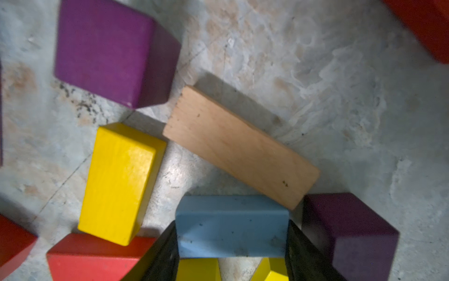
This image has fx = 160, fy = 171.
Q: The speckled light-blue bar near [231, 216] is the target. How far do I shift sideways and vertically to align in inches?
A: 0.0 inches right / 0.7 inches up.
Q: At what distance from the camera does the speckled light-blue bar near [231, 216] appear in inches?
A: Approx. 3.2 inches.
